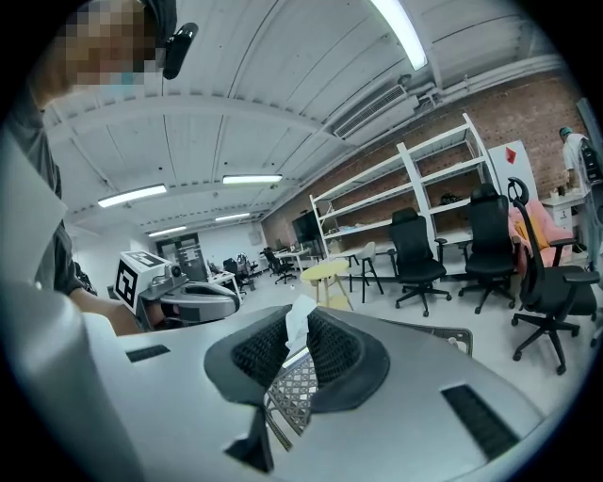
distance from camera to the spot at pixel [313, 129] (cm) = 185
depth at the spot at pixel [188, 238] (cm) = 489
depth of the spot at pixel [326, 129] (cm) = 202
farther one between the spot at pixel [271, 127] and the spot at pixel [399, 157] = spot at pixel [271, 127]
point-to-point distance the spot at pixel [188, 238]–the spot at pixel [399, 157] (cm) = 688
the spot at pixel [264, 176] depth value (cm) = 263
